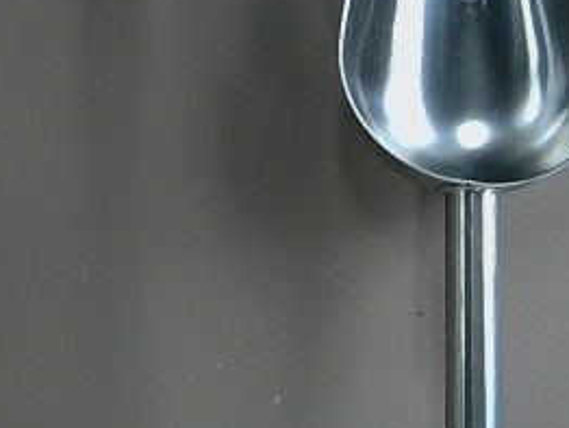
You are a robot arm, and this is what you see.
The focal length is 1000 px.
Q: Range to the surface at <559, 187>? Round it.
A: 16 inches.
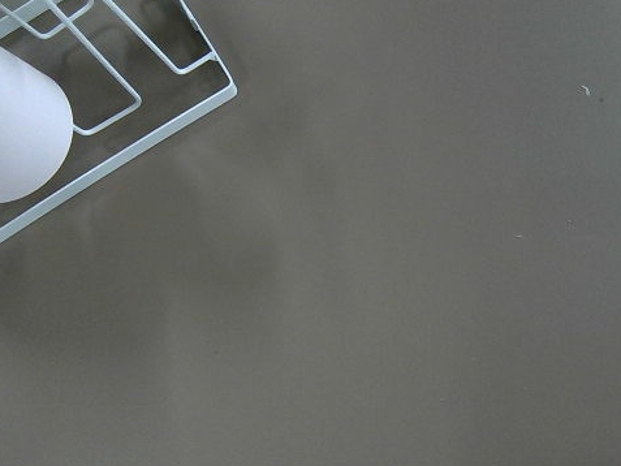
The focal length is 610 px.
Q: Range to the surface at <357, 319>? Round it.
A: 14 inches.
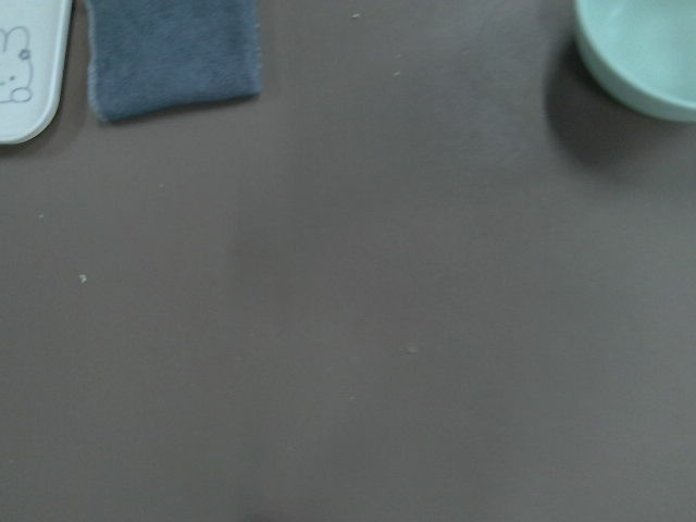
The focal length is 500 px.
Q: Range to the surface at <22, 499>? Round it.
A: 13 inches.
